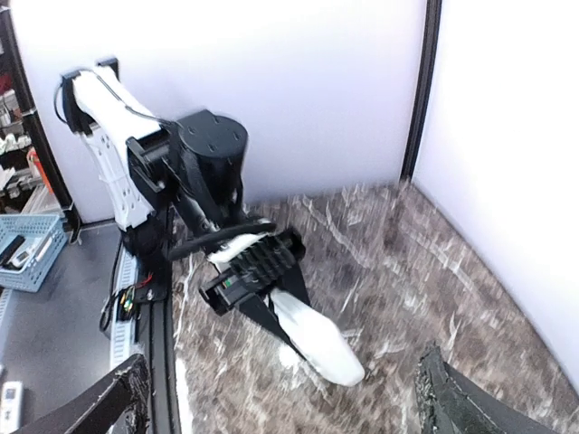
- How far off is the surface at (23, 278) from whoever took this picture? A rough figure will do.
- Approximately 54 cm
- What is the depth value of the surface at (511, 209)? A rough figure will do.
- Approximately 56 cm
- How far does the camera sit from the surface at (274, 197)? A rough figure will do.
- Approximately 88 cm
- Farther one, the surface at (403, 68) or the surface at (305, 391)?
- The surface at (403, 68)
